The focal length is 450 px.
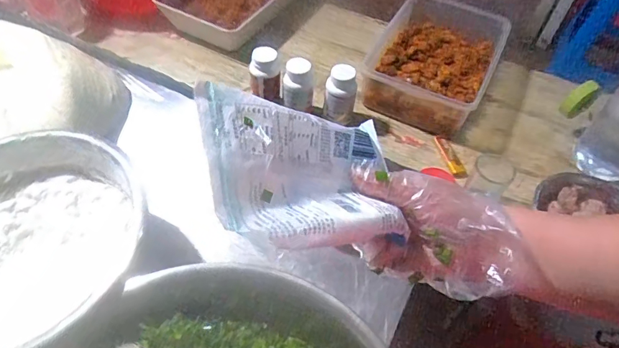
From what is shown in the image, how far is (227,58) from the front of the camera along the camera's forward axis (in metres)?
0.86

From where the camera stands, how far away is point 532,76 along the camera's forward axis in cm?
87.5

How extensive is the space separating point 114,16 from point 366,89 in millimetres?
544

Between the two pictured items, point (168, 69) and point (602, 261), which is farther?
point (168, 69)

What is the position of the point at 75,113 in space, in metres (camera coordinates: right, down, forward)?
(-0.329, -0.085, 0.629)

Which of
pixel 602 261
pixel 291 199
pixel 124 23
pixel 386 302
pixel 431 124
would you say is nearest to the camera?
pixel 291 199

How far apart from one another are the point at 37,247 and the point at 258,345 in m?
0.31

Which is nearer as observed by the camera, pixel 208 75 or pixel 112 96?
pixel 112 96

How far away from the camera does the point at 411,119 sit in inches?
30.21

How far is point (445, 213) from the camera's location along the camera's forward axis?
0.35m

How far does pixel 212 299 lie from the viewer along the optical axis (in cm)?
47.1

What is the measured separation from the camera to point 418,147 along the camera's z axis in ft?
2.45

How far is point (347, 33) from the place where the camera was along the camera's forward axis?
3.017 ft

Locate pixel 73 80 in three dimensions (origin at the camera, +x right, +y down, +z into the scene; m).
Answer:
(-0.338, -0.134, 0.640)

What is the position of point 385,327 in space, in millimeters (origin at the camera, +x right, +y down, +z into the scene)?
(90, 183, 536)

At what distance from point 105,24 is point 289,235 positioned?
847 millimetres

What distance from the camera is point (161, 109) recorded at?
2.471 ft

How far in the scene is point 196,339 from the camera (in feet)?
1.49

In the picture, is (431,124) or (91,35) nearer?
(431,124)

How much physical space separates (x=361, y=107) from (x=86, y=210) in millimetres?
471

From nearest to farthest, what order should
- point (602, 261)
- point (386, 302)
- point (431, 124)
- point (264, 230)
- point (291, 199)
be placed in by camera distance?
point (264, 230), point (291, 199), point (602, 261), point (386, 302), point (431, 124)

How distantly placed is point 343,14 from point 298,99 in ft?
1.04

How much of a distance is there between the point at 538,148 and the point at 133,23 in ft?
2.65
